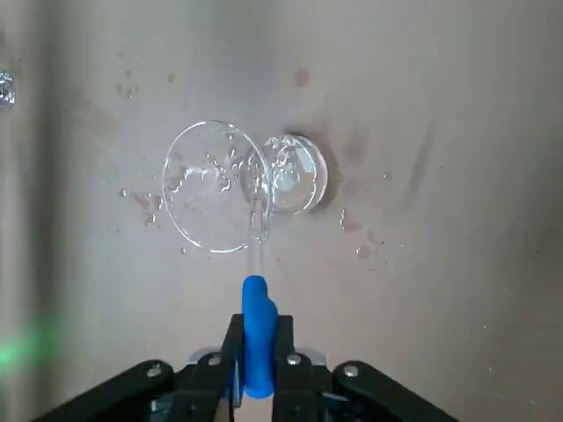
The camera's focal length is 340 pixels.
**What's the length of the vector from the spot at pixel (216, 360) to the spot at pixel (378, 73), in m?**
0.27 m.

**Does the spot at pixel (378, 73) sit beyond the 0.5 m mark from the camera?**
No.

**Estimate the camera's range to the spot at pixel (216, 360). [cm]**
11 cm.

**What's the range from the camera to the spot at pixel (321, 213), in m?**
0.33 m.

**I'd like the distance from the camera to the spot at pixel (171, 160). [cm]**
40 cm.

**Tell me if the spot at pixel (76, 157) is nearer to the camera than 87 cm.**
Yes.

